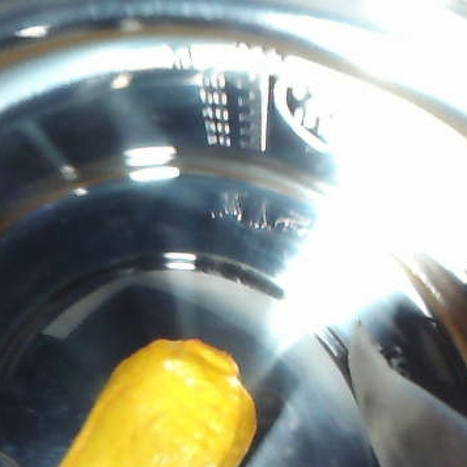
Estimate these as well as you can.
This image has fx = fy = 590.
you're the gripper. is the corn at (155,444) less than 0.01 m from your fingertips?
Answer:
Nope.
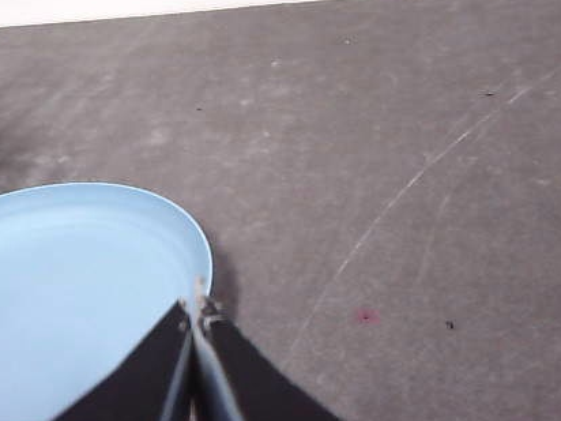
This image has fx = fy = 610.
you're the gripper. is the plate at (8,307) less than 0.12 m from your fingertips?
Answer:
Nope.
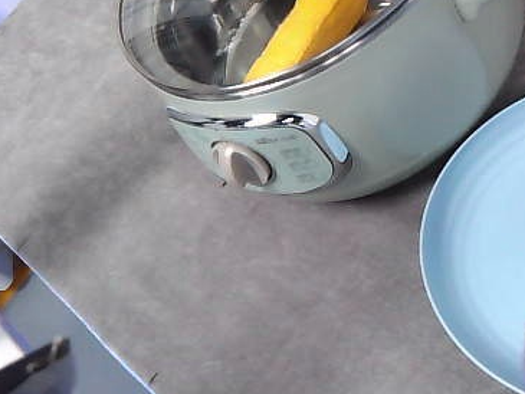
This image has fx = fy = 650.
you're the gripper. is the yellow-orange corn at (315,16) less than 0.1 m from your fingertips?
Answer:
Nope.
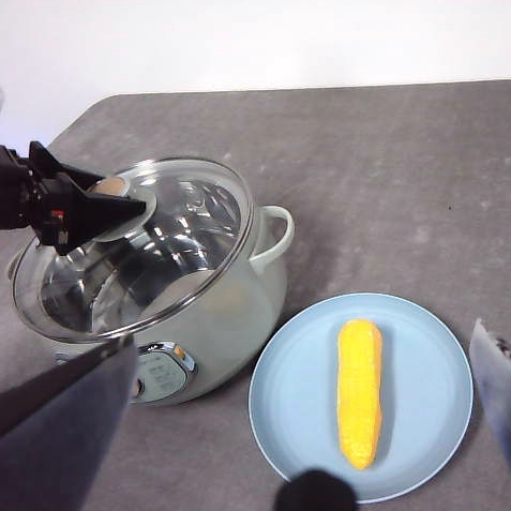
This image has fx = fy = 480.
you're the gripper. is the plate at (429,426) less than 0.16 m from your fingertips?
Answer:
Nope.
